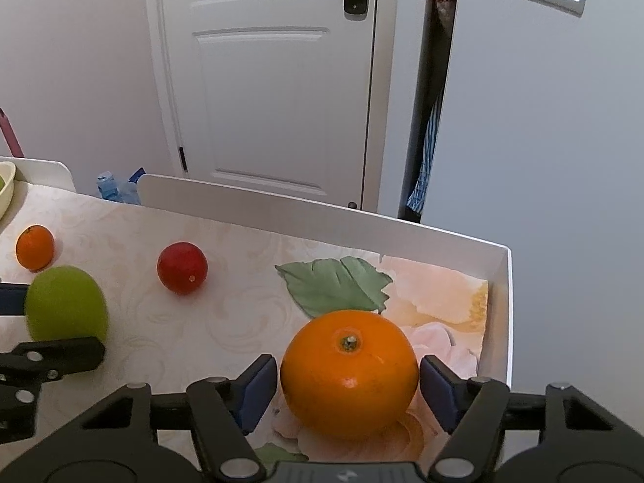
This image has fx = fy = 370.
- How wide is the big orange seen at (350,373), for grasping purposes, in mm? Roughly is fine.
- About 49 mm
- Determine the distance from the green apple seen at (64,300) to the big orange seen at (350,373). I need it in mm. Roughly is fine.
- About 146 mm
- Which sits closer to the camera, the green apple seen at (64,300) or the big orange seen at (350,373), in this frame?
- The big orange
